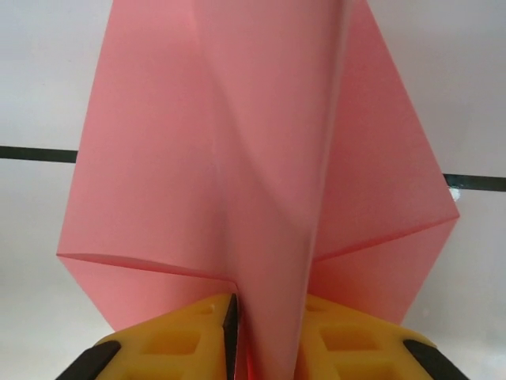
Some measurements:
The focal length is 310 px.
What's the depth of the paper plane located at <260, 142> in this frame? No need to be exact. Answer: 4 inches
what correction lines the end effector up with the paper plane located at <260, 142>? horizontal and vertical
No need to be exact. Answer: right 0 inches and up 2 inches
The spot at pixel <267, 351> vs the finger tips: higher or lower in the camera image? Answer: lower
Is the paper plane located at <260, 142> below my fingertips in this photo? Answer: no
